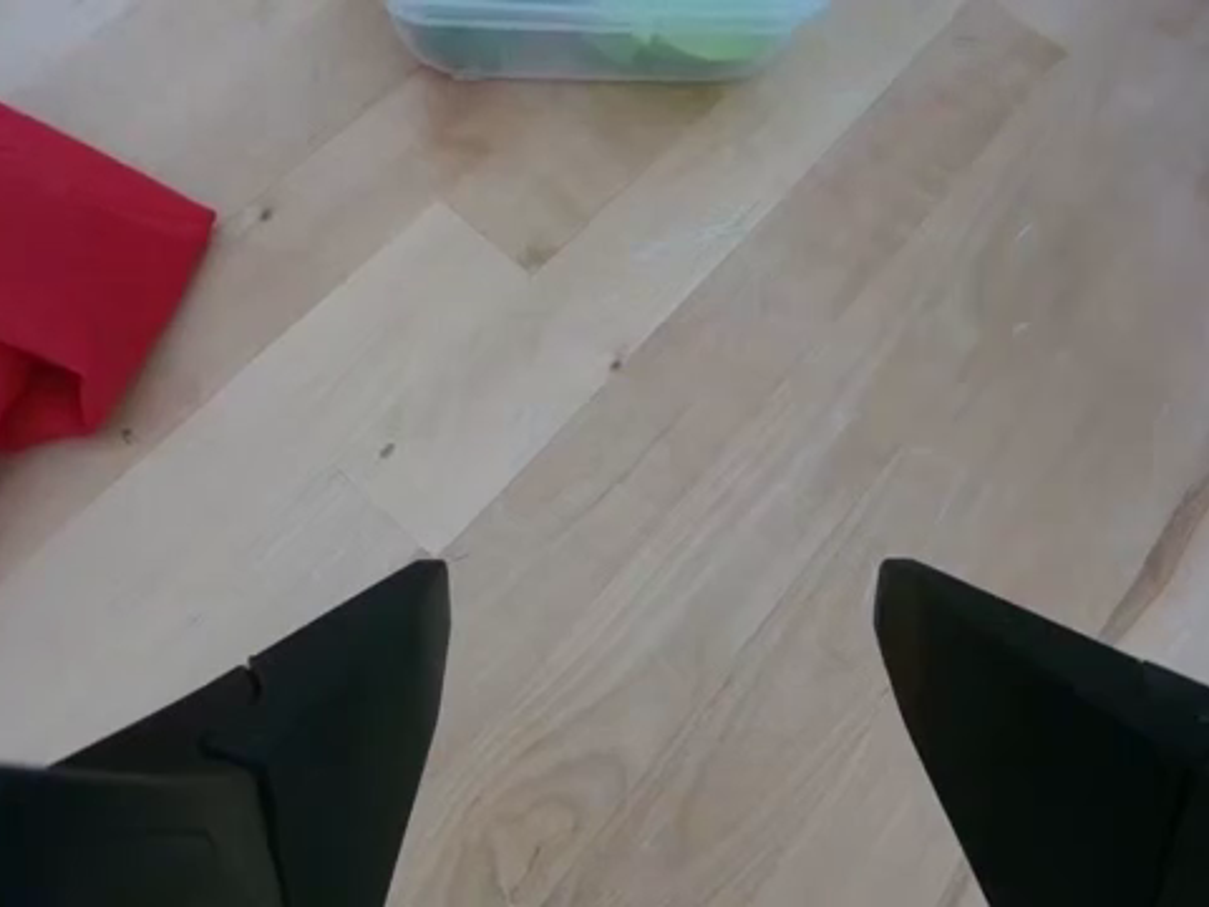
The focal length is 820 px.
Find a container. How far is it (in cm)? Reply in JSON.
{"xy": [565, 41], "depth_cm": 29.2}
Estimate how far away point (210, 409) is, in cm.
27.0
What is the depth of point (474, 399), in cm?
28.1
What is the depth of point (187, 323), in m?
0.28
